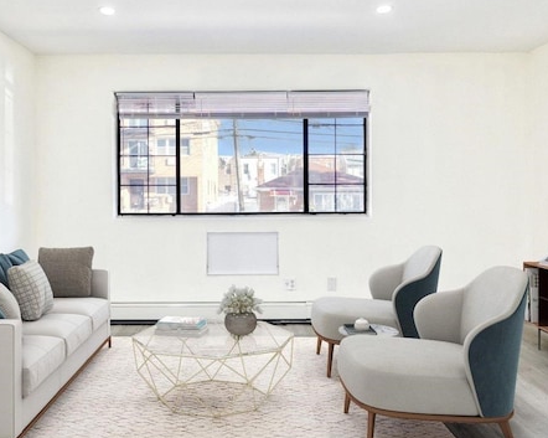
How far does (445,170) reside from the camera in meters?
5.98

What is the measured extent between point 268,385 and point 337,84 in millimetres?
3243

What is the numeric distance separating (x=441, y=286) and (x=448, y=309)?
268 cm

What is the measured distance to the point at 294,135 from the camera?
237 inches

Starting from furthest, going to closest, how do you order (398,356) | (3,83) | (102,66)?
1. (102,66)
2. (3,83)
3. (398,356)

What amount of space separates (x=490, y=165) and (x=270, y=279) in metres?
2.50

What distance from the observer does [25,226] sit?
5.55 metres

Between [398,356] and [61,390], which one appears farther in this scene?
[61,390]

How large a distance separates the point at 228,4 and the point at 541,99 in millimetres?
3281

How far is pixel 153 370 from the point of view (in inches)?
166

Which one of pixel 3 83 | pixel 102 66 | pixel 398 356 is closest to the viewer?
pixel 398 356

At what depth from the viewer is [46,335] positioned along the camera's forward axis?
3.42m

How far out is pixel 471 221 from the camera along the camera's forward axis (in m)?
6.01

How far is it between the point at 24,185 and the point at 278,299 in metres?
2.73

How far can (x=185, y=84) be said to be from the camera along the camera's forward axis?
5.83 metres

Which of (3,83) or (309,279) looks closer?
(3,83)

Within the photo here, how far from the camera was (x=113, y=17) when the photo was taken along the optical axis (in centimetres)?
452

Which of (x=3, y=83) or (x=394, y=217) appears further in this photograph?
(x=394, y=217)

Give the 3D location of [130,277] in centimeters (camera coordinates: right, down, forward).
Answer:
(-146, 59, 589)

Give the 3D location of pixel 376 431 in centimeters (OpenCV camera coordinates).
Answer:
(54, 113, 319)

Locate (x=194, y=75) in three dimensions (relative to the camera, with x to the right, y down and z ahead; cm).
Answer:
(-81, -146, 583)

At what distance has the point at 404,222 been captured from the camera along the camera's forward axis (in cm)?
599

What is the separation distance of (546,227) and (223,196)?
10.3 ft
